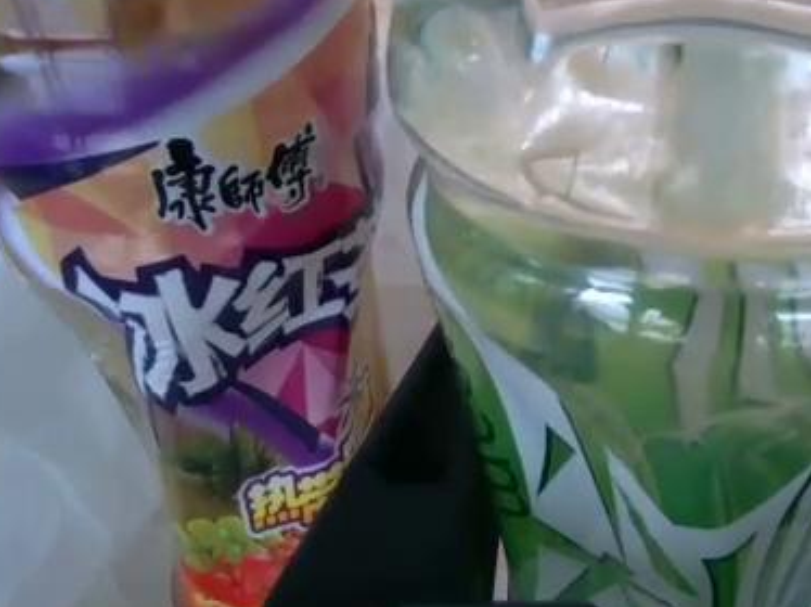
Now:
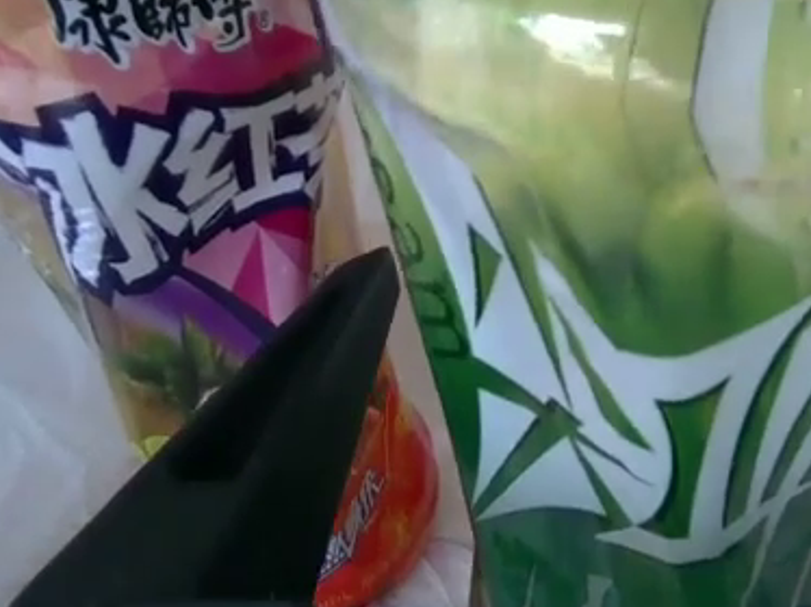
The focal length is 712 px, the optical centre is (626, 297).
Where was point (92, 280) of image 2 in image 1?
[161, 395]
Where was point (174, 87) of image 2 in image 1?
[247, 245]
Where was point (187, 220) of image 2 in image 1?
[245, 343]
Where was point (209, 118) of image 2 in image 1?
[272, 267]
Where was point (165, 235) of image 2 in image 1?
[226, 356]
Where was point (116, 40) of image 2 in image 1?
[204, 212]
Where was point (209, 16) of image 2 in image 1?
[278, 186]
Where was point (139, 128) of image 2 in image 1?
[217, 279]
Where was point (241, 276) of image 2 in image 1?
[285, 385]
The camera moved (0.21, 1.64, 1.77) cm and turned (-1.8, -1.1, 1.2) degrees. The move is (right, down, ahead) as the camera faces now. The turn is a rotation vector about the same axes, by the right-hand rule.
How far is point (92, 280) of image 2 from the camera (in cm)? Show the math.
Same point in image 1: (161, 395)
Lens distortion: small
With the camera's turn undone = (161, 395) rotated by (1.8, 1.1, -1.2) degrees = (184, 381)
Parallax in y = 381 − 280 = 101 px
Pixels from centre = 381 − 297 = 84 px
Depth = (focal length × move down − pixels from centre × move ahead) / parallax = (712 × 1.64 − 84 × 1.77) / 101 = (1167.68 − 148.68) / 101 = 1019 / 101 = 10.1 cm
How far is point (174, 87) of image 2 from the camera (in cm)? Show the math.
Same point in image 1: (247, 245)
Lens distortion: small
With the camera's turn undone = (247, 245) rotated by (1.8, 1.1, -1.2) degrees = (262, 231)
Parallax in y = 231 − 87 = 144 px
Pixels from centre = 231 − 297 = -66 px
Depth = (focal length × move down − pixels from centre × move ahead) / parallax = (712 × 1.64 − (-66) × 1.77) / 144 = (1167.68 − (-116.82)) / 144 = 1284.5 / 144 = 8.9 cm
